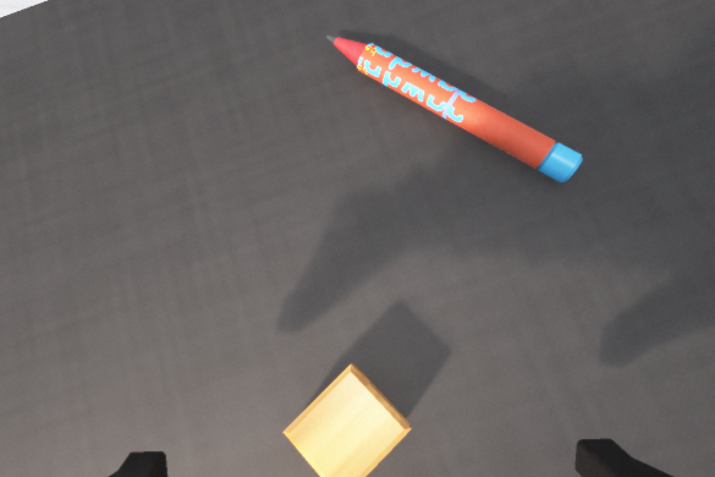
**Question:** Is the pen seen at (x=462, y=109) on the gripper's right or left side?
**Answer:** right

**Question:** Determine the displacement, expressed in the gripper frame, that brings the fingertips to the block seen at (x=347, y=431).
**Answer:** 0.005 m left; 0.001 m up; 0.010 m forward

**Question:** What's the gripper-frame vertical offset between the gripper's line and the pen seen at (x=462, y=109)?
**Answer:** 0.082 m up

**Question:** Find the left/right offset of the spot at (x=562, y=302) relative to the tips of the gripper.
**Answer:** 0.058 m right

**Question:** how much further forward from the gripper tips to the spot at (x=562, y=302)
**Answer:** about 0.033 m

**Question:** Fingertips: closer than 0.08 m to the spot at (x=18, y=174)?
**Answer:** no

